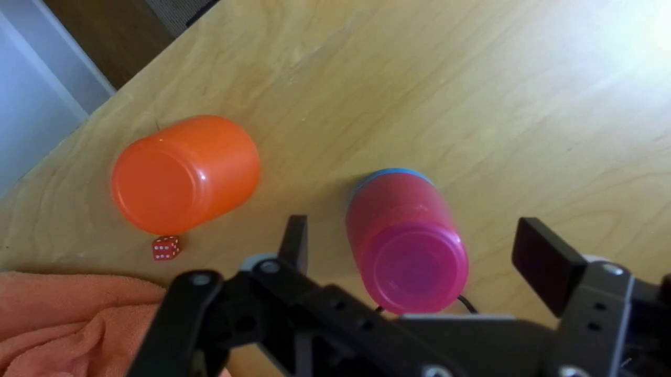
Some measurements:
In real life, the orange cup at <185, 174> is about 10.1 centimetres long.
